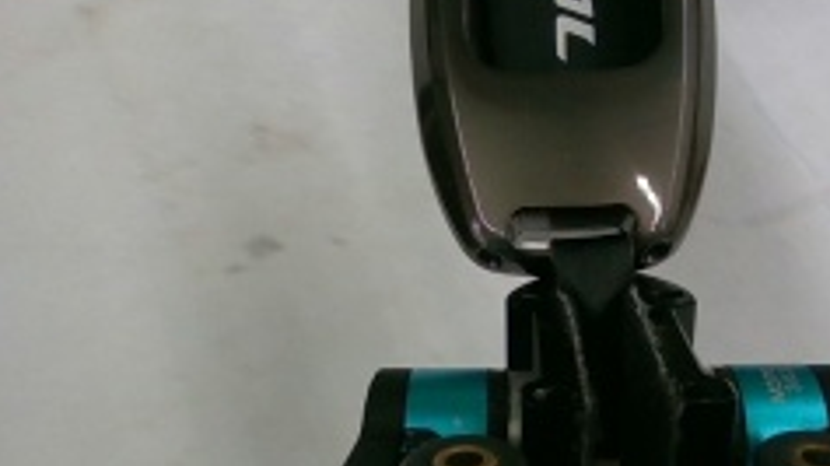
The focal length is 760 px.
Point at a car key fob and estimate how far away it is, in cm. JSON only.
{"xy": [562, 36], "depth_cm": 9.1}
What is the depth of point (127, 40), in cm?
22.8
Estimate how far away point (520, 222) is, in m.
0.089
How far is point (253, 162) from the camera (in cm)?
21.4
